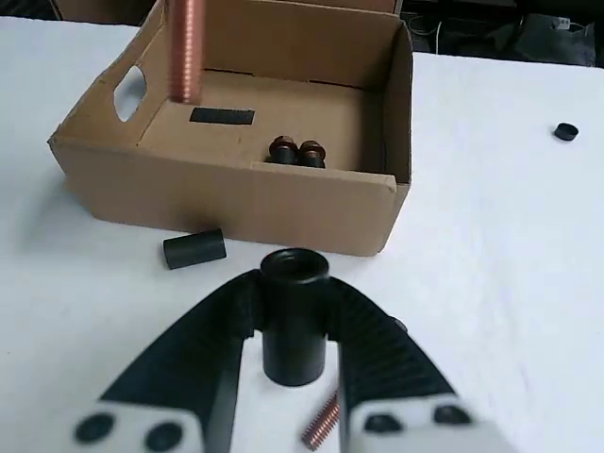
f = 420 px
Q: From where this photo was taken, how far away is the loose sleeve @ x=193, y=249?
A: ~24.3 cm.
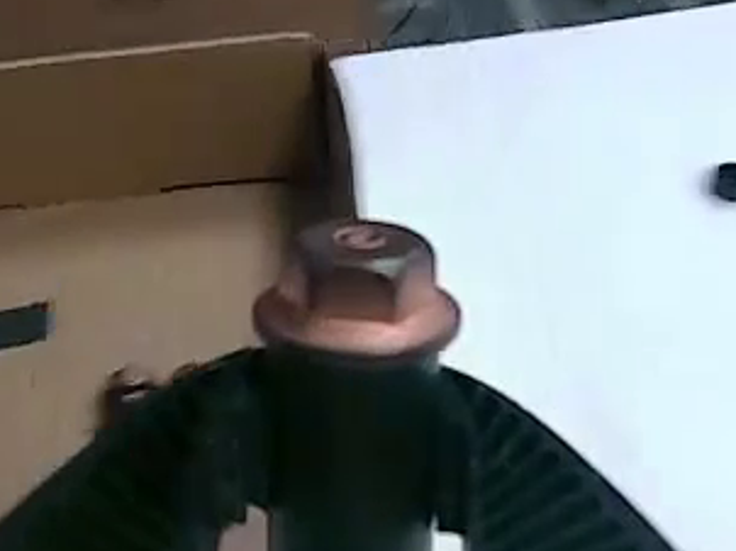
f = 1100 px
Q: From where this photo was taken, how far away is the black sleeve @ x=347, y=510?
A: ~12.7 cm.
